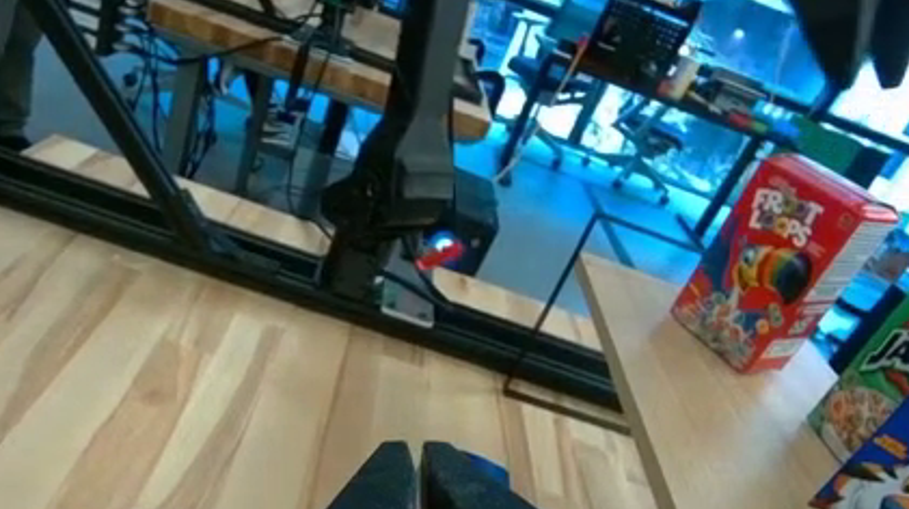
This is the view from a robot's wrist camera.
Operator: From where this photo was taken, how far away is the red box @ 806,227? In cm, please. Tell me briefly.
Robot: Somewhere near 41.3 cm.
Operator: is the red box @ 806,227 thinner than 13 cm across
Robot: yes
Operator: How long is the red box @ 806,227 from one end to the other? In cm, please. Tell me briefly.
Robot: That's around 12.6 cm.
